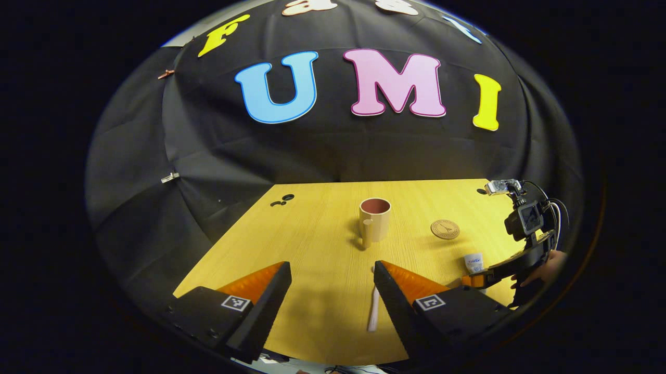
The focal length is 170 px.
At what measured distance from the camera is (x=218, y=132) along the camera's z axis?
0.564 meters

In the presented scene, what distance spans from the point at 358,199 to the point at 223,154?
24.76 inches

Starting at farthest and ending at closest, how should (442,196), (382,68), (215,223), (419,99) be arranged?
(215,223) > (442,196) > (419,99) > (382,68)

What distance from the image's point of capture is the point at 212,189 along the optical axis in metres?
0.646

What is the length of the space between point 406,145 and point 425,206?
26.9 cm

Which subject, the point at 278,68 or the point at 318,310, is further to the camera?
the point at 278,68

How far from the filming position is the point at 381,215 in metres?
0.366

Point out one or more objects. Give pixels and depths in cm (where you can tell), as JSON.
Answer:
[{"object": "white toothbrush", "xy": [374, 312], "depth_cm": 21.4}, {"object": "beige cup", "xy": [374, 221], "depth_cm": 37.2}, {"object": "wooden desktop", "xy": [312, 234], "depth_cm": 45.9}, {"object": "toothpaste", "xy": [474, 262]}, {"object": "coaster", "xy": [445, 229], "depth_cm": 38.8}]

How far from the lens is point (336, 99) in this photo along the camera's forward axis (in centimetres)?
48.5

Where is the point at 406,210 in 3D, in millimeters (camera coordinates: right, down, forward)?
(245, 73, 510)

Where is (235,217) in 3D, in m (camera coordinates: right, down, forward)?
(-0.482, 0.149, 0.723)

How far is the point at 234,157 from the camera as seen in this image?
0.643m

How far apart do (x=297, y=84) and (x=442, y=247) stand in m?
0.707

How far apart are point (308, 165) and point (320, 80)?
393 mm

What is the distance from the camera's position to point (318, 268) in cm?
34.2

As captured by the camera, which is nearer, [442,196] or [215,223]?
[442,196]

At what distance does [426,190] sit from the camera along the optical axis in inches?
23.84

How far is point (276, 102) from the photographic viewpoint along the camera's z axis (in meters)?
0.489
